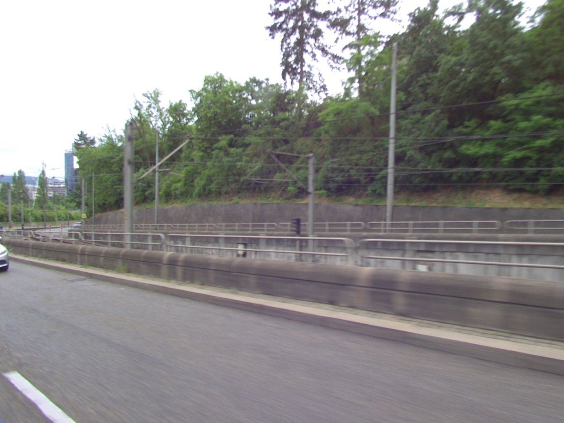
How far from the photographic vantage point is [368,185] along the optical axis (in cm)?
2719

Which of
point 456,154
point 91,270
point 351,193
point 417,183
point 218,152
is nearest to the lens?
point 91,270

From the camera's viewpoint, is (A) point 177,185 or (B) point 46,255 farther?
(A) point 177,185

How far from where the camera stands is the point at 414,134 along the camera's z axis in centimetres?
2610

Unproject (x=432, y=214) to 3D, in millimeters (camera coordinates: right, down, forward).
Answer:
(8588, 178, 22103)

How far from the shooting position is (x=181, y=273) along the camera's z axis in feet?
28.2

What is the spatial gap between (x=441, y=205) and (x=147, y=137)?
49.1 m

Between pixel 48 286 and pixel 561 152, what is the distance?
22251 millimetres

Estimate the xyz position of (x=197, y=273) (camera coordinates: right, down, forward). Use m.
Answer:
(-1.75, 1.26, 8.19)

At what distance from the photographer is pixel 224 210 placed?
35949 millimetres

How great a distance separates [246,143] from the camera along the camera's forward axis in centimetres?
3833

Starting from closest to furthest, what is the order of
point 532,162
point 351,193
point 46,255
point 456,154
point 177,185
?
point 46,255
point 532,162
point 456,154
point 351,193
point 177,185

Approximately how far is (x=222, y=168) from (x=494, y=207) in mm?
28229

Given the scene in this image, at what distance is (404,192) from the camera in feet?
84.1

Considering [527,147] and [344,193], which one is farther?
[344,193]

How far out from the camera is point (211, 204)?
125ft

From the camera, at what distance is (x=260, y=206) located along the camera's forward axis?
32335mm

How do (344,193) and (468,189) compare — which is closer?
(468,189)

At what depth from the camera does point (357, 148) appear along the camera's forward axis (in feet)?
88.9

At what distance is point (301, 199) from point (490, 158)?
14105 millimetres

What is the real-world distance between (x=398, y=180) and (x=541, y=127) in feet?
27.0

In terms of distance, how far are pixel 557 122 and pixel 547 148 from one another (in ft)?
4.27

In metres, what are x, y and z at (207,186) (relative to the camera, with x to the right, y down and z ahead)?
(-7.88, -2.60, 41.75)
